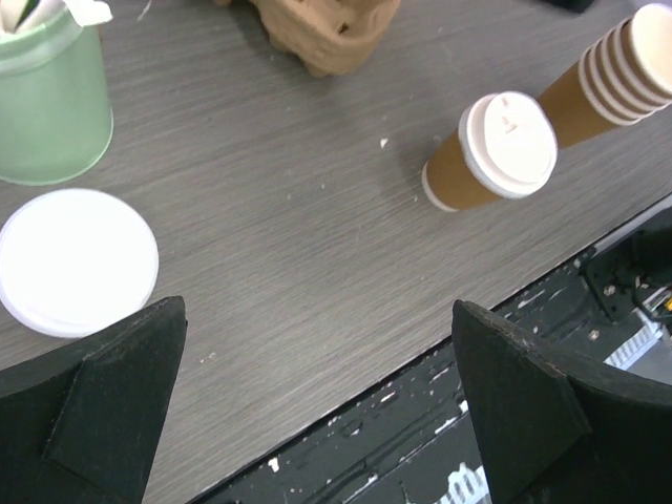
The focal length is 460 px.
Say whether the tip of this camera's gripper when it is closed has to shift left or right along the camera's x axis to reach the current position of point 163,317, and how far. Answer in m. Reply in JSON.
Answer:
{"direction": "left", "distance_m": 0.043}

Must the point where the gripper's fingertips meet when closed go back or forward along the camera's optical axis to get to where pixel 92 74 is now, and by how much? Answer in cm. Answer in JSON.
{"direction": "forward", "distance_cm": 11.3}

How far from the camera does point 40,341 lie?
0.984 feet

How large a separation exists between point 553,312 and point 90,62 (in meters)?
0.46

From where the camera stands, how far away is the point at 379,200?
0.43 meters

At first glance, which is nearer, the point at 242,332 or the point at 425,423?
the point at 242,332

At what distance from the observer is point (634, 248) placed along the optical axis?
51.9cm

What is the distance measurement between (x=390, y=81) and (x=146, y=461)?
430 mm

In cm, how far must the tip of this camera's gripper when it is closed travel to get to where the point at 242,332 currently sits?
21.7

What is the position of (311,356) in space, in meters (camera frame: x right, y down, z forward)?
(-0.020, 0.085, 0.367)

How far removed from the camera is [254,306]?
36.0cm

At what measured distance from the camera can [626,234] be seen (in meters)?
0.54

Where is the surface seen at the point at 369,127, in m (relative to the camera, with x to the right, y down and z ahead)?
(0.032, -0.121, 0.441)

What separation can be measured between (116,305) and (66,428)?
217 mm

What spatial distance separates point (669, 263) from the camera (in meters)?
0.49

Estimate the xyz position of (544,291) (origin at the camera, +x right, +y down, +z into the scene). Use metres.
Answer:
(0.216, 0.041, 0.474)

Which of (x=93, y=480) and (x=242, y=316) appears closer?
(x=93, y=480)

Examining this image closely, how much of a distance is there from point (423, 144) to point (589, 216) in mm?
223

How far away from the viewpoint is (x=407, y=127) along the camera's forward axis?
45.9cm

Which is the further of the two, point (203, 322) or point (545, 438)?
point (203, 322)

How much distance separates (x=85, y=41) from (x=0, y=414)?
23.0 centimetres

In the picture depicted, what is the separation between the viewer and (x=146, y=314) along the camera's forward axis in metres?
0.12

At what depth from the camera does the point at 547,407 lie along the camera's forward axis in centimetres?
8.7

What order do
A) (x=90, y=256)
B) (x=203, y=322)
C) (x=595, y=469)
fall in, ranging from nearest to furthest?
(x=595, y=469), (x=90, y=256), (x=203, y=322)

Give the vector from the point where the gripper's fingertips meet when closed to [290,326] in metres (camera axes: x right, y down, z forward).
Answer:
(-0.031, 0.041, 0.217)

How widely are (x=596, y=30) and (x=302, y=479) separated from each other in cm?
66.6

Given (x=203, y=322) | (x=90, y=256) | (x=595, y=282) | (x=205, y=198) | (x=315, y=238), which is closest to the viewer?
(x=90, y=256)
